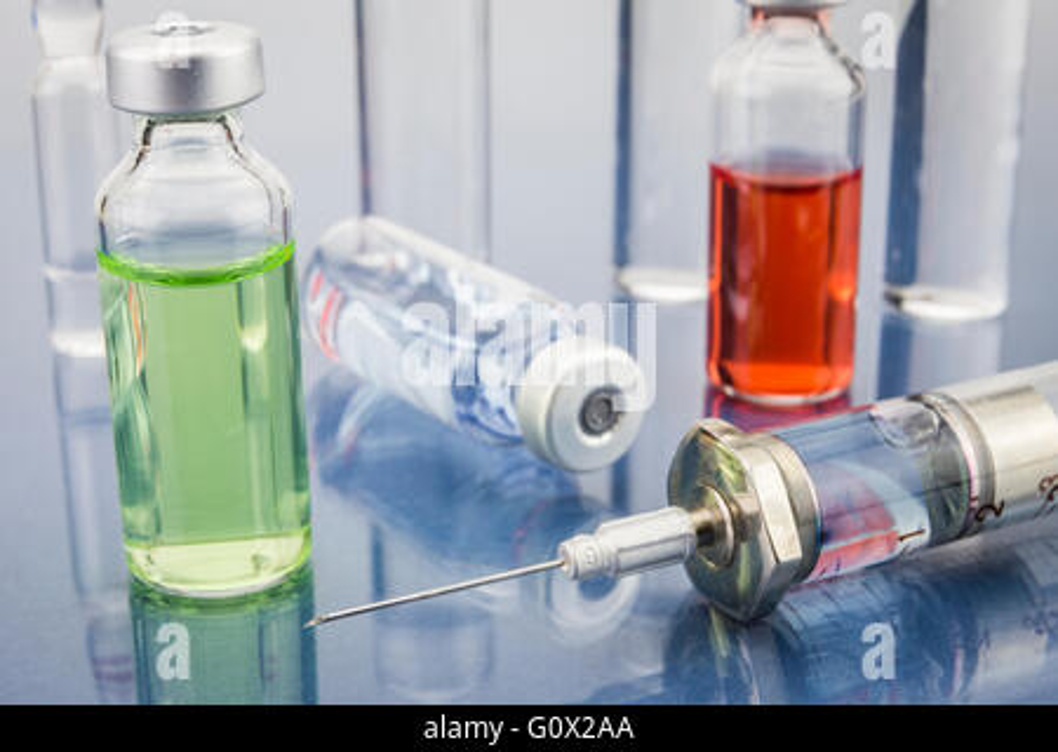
> Depth to the glass vial with green liquid seen at x=201, y=318, please. Use mm. No need to be exact. Number only.
250
> Give me the range from the camera to the silver metal cap seen at x=184, y=66. Use mm. No need to be exact. Number only.
240
> which of the syringe needle seen at x=436, y=593 and the point at x=974, y=245 does the camera see from farther away
point at x=974, y=245
> What's the distance between the syringe needle seen at x=436, y=593 and the glass vial with green liquid seen at x=201, y=318? Use mm. No need to be exact. Number only.
31
> Report the depth value at the point at x=645, y=118. Use mm. No need to be exact. Number only.
326
> At what distance from the camera does the point at x=697, y=158 appear? Use mm. No need to be exact. Number only.
326
